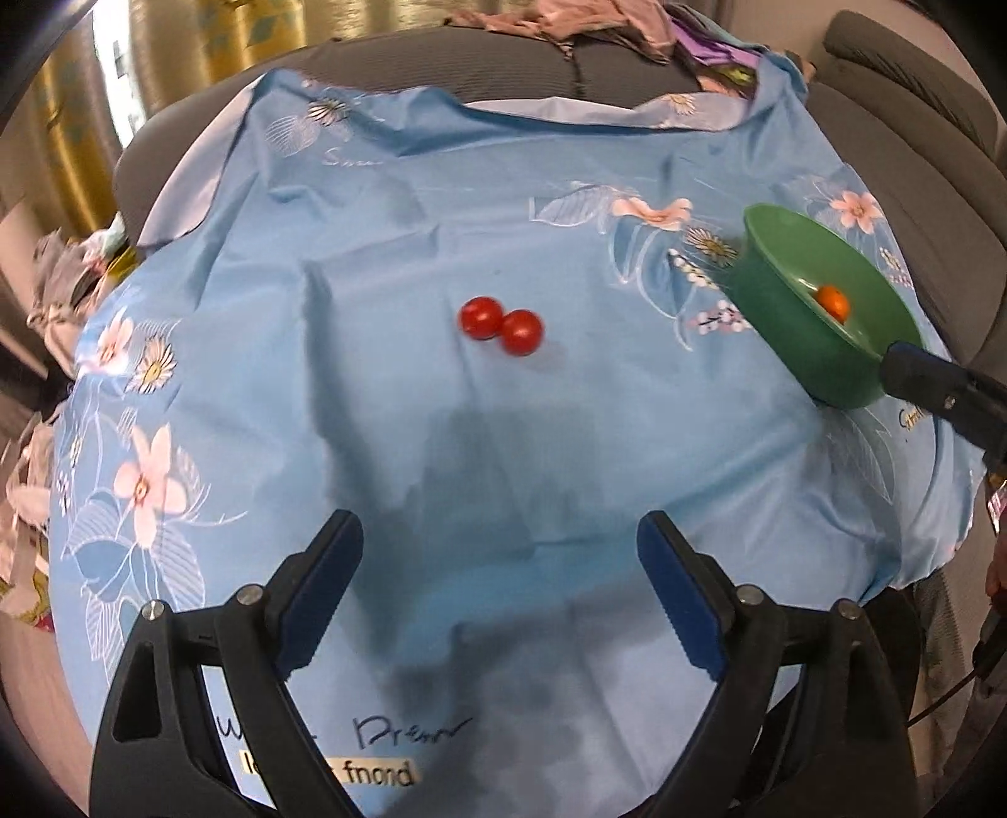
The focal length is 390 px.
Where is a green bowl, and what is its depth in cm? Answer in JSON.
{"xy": [792, 257], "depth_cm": 28.8}
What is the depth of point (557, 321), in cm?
26.3
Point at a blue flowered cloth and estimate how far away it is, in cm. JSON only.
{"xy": [284, 367], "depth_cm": 20.6}
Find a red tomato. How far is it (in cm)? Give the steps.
Location: (480, 319)
Endpoints: (457, 318), (503, 318)
Size in the image = 503 − 457 = 46 px
Physical size ≈ 2.9 cm
Distance from the camera = focal length × physical size ÷ size in the image = 390 × 2.9 ÷ 46 = 24.6 cm
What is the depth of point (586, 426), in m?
0.218
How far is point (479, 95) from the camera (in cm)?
42.5
